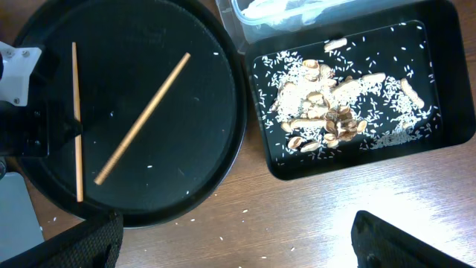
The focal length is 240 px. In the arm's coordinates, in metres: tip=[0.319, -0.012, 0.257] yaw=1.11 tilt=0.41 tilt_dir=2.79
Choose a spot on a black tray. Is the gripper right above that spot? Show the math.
Black tray: pixel (428, 15)
Where the gripper would land: (244, 153)
Gap right in the picture ≈ 0.251 m
Gap up in the picture ≈ 0.195 m
Picture right, in the arm's axes = (cos(yaw), sin(yaw)) = (cos(1.11), sin(1.11)) = (0.445, 0.896)
Picture up, in the arm's axes = (-sin(yaw), cos(yaw)) = (-0.896, 0.445)
Move = gap right × picture right + gap up × picture up = 0.251 × (0.445, 0.896) + 0.195 × (-0.896, 0.445) = (-0.063, 0.312) m
New position = tip + move = (0.319, -0.012) + (-0.063, 0.312) = (0.256, 0.300) m
Distance to move = √((-0.063)² + 0.312²) = 0.318 m
Lined up (within 0.02 m)? 0.318 ≥ 0.02, so no
